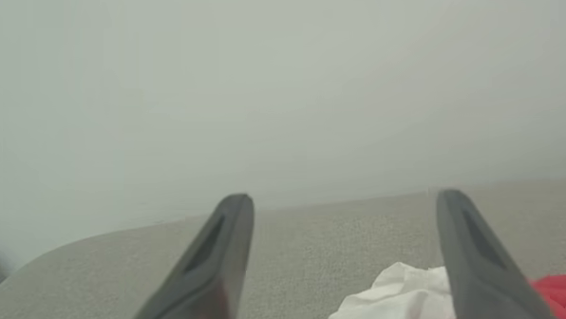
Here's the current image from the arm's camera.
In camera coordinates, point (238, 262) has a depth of 9.4 cm.
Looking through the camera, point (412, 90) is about 60.5 cm away.
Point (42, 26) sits 65.9 cm from the camera.
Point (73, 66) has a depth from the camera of 67.5 cm.
